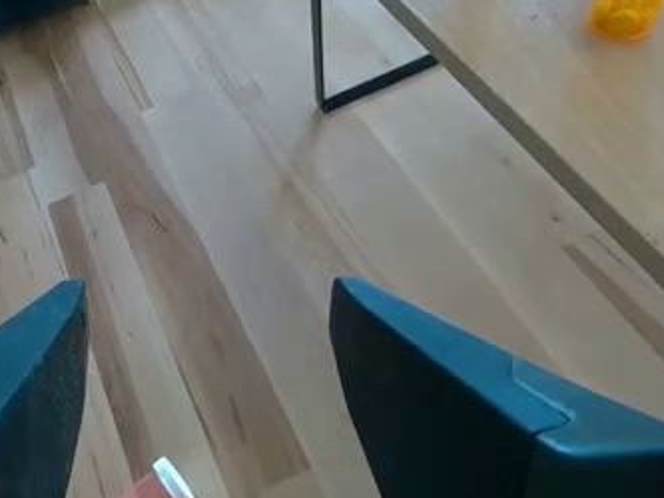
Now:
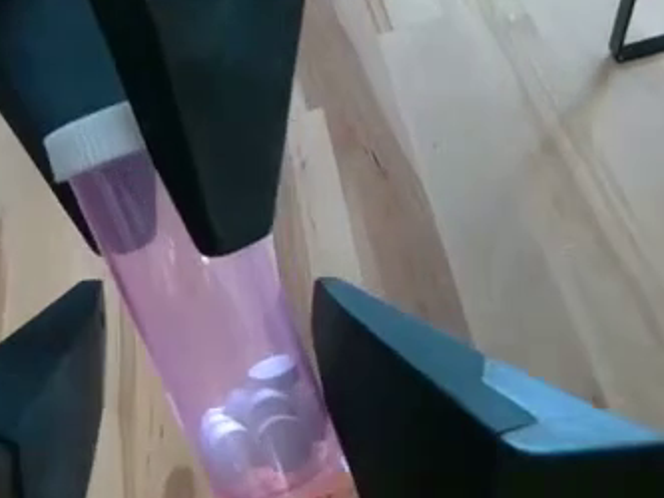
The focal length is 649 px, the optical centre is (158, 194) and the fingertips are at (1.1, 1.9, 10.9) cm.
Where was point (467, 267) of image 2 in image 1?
[242, 295]
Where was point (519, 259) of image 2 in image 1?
[280, 280]
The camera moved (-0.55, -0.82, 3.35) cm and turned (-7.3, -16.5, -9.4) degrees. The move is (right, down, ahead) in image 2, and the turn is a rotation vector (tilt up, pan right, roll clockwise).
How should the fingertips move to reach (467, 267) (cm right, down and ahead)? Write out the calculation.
Same point in image 1: (242, 295)
Lens distortion: small
Corrected for the turn = (242, 295) rotated by (7.3, 16.5, 9.4) degrees = (429, 245)
Shift in x = 429 − 467 = -38 px
Pixels from centre = 429 − 158 = 271 px
Depth = (focal length × move right − pixels from centre × move ahead) ÷ shift = (649 × (-0.55) − 271 × 3.35) ÷ (-38) = (-356.95 − 907.85) ÷ (-38) = -1264.8 ÷ (-38) = 33.3 cm
Right of the camera = (x − centre x) × depth ÷ focal length = (467 − 158) × 33.3 ÷ 649 = 15.9 cm
Down from the camera = (y − centre y) × depth ÷ focal length = (267 − 194) × 33.3 ÷ 649 = 3.7 cm
Offset = (right, down, depth) − fingertips = (15.9, 3.7, 33.3) − (1.1, 1.9, 10.9) = (14.8, 1.8, 22.4) cm
Between the fingers? no
